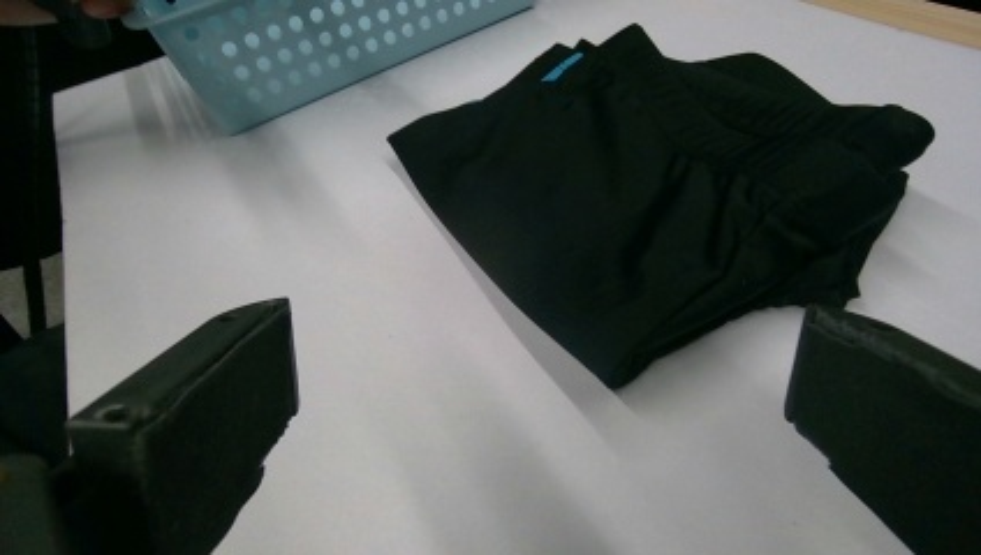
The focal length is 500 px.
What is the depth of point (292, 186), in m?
0.30
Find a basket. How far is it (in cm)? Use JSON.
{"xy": [264, 54], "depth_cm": 32.6}
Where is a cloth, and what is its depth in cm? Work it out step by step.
Location: (665, 195)
Edge pixels: (475, 258), (882, 106)
Size in pixels = √((882 − 475)² + (258 − 106)²) = 434 px
Real size ≈ 17.9 cm
Depth = focal length × real size ÷ size in pixels = 500 × 17.9 ÷ 434 = 20.6 cm
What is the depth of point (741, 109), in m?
0.25
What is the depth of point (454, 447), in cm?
18.2
